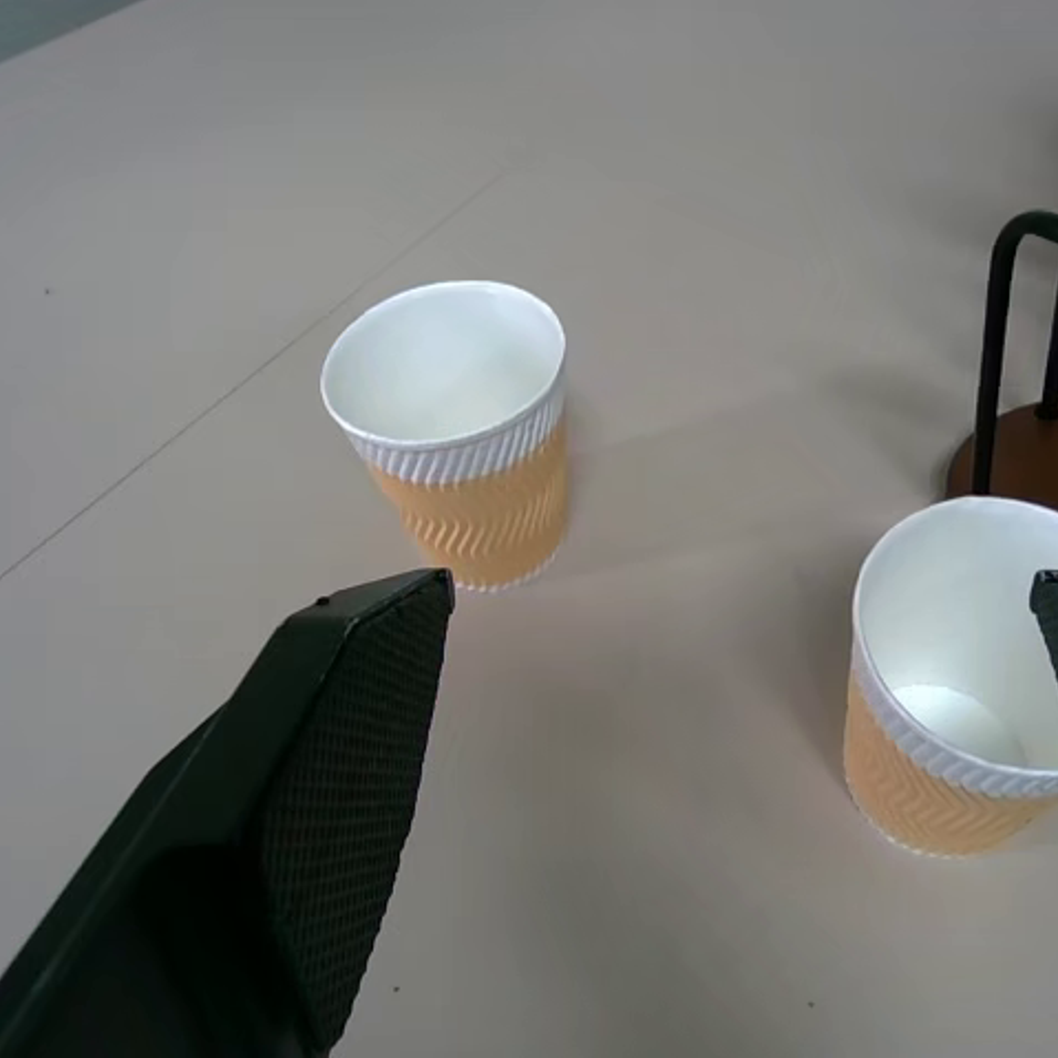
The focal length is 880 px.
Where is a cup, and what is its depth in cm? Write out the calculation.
Pixel: (442, 383)
Edge pixels: (350, 437), (565, 433)
Apparent span = √((565 - 350)² + (437 - 433)²) = 215 px
Physical span ≈ 6.5 cm
Distance from the camera = focal length · physical span / apparent span = 880 · 6.5 / 215 = 26.6 cm
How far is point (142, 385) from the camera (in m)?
0.39
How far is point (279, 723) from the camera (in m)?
0.07
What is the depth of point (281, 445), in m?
0.36
